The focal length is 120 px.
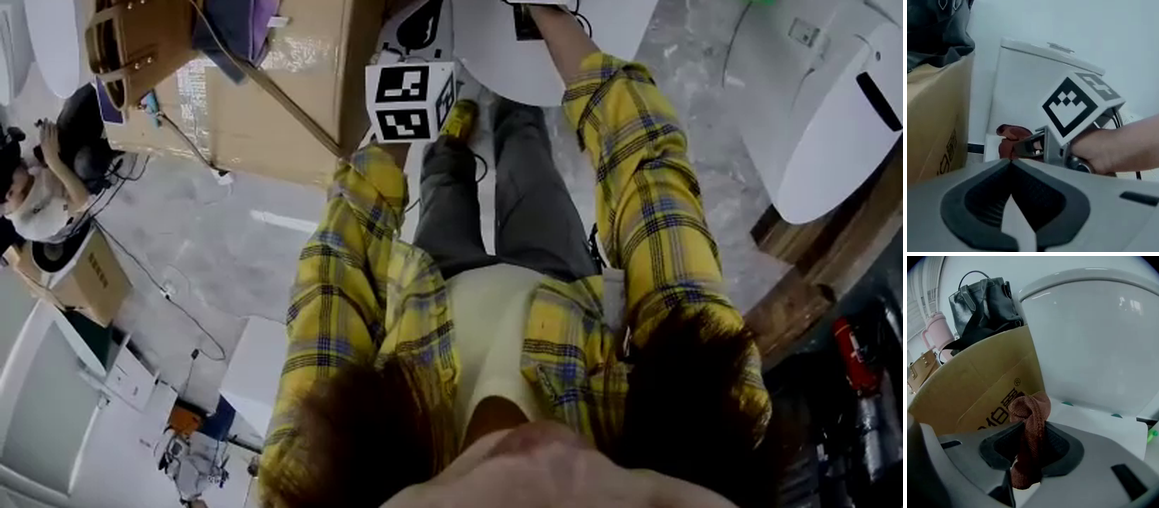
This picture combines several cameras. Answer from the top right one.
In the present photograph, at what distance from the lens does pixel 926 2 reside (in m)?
0.11

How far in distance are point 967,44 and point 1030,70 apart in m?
0.21

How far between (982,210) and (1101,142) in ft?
0.46

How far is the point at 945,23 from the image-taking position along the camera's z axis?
16.2cm

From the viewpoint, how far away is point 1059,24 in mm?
410

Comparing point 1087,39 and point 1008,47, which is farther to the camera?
point 1087,39

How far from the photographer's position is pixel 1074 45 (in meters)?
0.49

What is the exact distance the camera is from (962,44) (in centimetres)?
25.6

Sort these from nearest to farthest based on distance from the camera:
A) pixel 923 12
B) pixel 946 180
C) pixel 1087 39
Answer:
1. pixel 946 180
2. pixel 923 12
3. pixel 1087 39

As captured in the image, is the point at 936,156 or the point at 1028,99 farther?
the point at 1028,99

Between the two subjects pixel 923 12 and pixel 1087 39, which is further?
pixel 1087 39

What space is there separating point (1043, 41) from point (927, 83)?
48.4 centimetres

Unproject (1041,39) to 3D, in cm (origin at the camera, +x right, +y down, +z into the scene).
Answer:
(4.6, -35.7, 43.4)

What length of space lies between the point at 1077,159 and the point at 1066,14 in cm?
56.1

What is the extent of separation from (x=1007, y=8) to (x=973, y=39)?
18.3 centimetres

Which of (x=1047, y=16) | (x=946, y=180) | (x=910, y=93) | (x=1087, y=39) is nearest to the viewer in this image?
(x=946, y=180)

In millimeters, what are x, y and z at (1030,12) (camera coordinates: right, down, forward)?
(8, -435, 353)

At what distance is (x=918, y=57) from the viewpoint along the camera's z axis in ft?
0.32

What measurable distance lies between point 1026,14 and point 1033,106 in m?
0.37

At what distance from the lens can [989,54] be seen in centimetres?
42.1

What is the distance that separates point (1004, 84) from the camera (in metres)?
0.32

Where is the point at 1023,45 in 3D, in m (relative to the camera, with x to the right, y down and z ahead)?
(-0.019, -0.196, 0.259)

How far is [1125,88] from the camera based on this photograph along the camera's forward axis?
2.452ft
